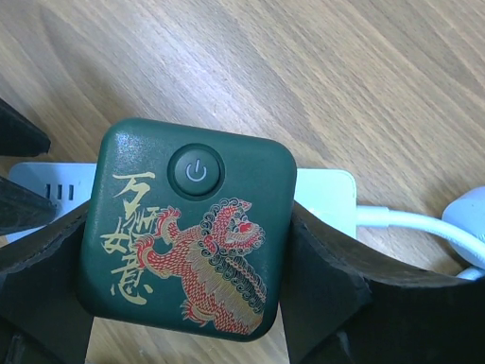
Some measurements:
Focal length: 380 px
I'd like to know the width of the dark green cube plug seen at (x=192, y=224). Round it.
Answer:
5cm
Of the two, the strip seen at (x=323, y=196) and the dark green cube plug seen at (x=192, y=224), which is closest to the camera?
Answer:
the dark green cube plug
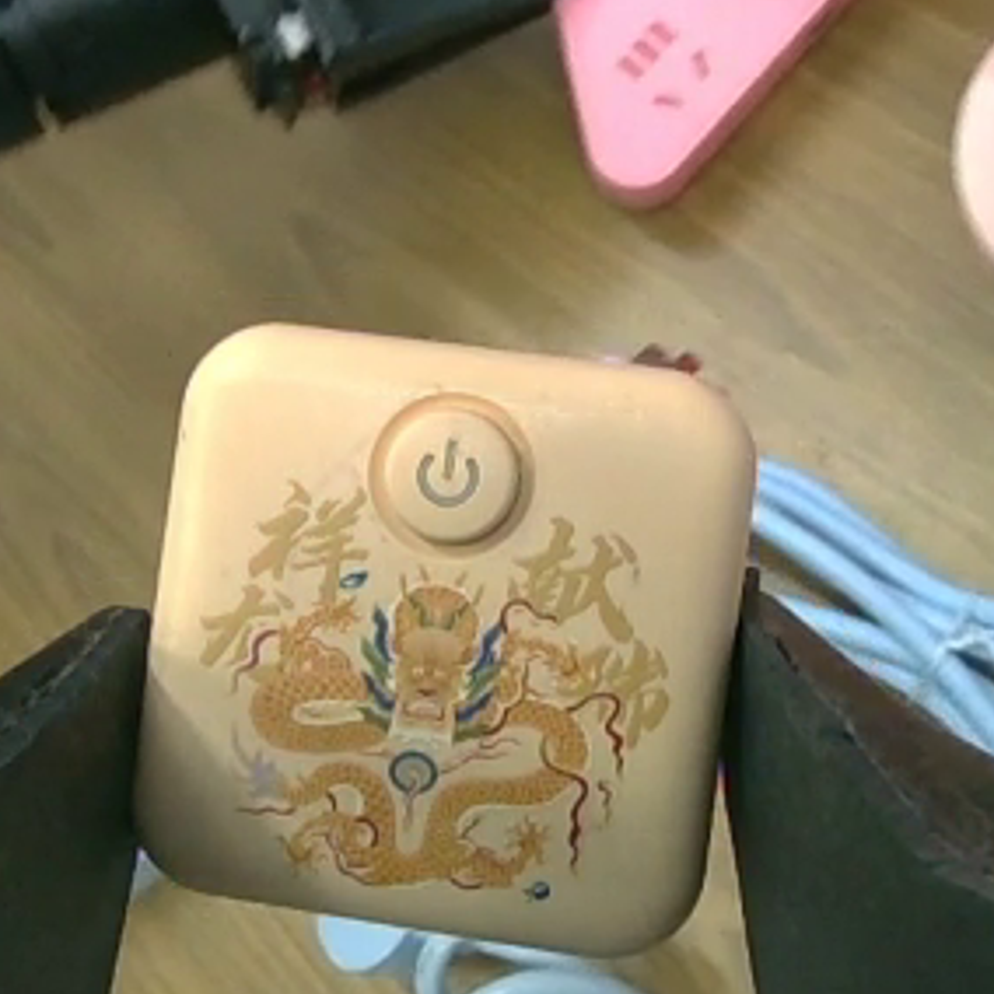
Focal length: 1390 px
I'd like to know the width of the beige square plug seen at (x=446, y=638). Round it.
Answer:
6cm
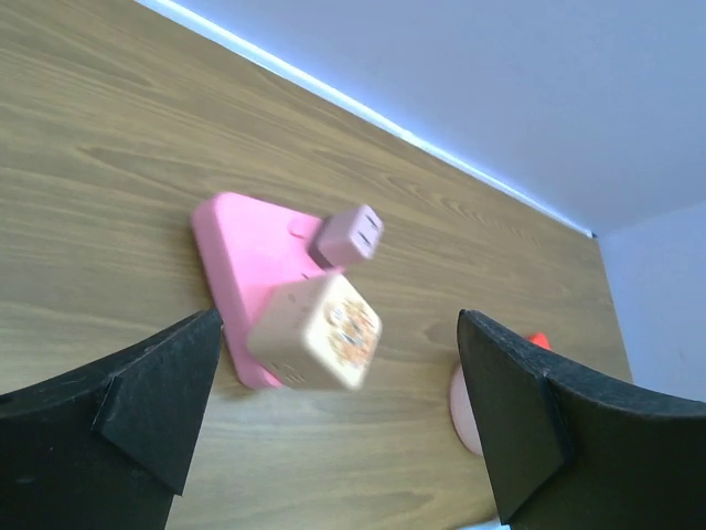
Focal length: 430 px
I'd like to know the width of the beige cube plug seen at (x=320, y=331). Round it.
Answer:
8cm
